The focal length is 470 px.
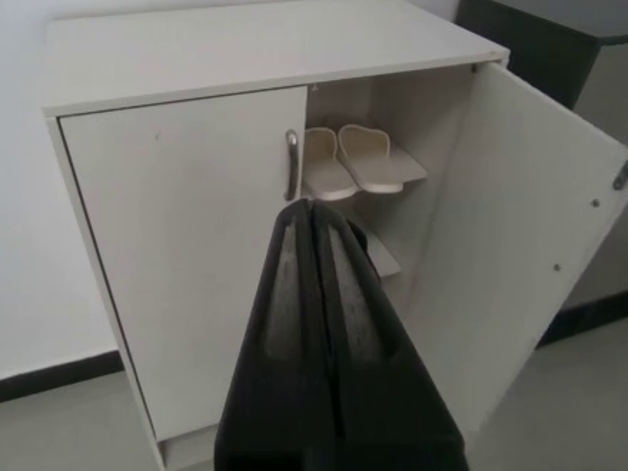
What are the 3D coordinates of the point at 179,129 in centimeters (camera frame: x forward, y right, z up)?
(43.8, -12.9, 10.1)

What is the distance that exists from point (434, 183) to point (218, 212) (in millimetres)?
361

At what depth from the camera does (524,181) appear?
57.2 cm

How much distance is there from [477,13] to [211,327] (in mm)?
647

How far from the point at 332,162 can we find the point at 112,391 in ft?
2.308

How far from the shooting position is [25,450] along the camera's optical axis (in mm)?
883

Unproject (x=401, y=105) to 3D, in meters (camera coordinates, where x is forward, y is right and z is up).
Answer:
(0.765, 0.137, 0.208)

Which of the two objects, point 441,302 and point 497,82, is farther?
point 441,302

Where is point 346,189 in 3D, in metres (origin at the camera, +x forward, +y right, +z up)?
(0.657, 0.043, 0.063)

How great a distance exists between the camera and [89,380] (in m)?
0.995

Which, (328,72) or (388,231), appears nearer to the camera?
(328,72)

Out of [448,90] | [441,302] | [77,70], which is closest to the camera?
[77,70]

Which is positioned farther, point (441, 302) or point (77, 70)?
point (441, 302)

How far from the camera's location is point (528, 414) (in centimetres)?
123.9

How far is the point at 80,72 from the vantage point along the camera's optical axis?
1.406 feet

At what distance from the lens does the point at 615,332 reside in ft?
4.789

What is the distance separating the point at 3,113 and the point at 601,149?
0.728m

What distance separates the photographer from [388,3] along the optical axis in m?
0.697

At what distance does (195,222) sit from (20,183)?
14.39 inches

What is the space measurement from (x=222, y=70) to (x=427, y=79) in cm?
34.8

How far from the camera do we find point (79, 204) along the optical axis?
42.8cm

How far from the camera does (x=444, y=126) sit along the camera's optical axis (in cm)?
67.5

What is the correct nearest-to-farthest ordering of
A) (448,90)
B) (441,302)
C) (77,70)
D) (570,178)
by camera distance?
(77,70) → (570,178) → (448,90) → (441,302)
